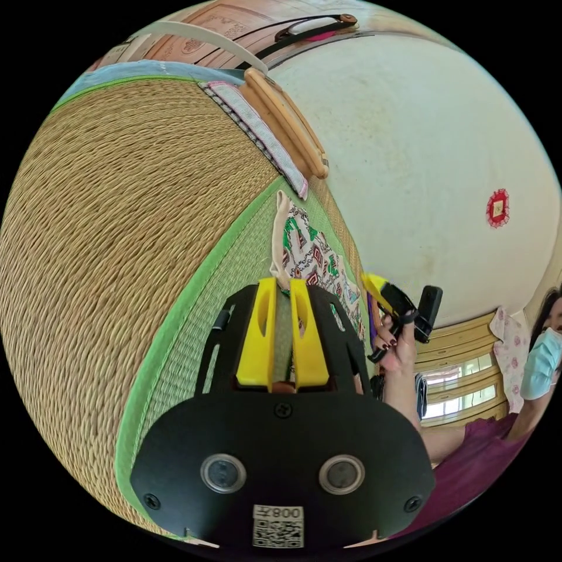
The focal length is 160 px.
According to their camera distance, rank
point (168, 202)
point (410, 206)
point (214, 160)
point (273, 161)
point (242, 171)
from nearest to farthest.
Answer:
1. point (168, 202)
2. point (214, 160)
3. point (242, 171)
4. point (273, 161)
5. point (410, 206)

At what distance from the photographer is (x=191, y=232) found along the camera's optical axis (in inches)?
6.38

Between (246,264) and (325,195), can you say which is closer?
(246,264)

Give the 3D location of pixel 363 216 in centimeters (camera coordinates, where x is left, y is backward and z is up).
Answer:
(-53.1, -95.8, 45.5)

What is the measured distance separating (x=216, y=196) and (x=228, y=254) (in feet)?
0.289

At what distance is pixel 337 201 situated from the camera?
92.2 centimetres

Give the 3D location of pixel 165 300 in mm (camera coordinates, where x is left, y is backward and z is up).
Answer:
(108, -129, -13)

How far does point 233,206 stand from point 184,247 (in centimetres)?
10.9

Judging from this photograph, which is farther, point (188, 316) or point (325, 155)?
point (325, 155)

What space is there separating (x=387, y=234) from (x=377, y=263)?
28.8cm

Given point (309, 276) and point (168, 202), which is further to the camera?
point (309, 276)

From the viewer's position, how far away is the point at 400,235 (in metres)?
0.978

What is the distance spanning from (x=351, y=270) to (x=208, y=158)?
825 millimetres

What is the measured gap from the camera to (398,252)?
1.090 metres

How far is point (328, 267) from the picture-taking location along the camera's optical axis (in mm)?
493

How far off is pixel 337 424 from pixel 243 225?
24.5 cm

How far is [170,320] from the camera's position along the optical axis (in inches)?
4.98

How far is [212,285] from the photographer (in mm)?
174

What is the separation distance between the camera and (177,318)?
13.2cm

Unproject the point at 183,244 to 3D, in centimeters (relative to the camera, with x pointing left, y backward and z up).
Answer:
(10.5, -15.3, 4.4)

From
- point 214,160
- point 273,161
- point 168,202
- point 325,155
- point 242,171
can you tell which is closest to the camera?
point 168,202

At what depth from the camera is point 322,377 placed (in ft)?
0.206

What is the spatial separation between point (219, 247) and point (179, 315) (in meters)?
0.095
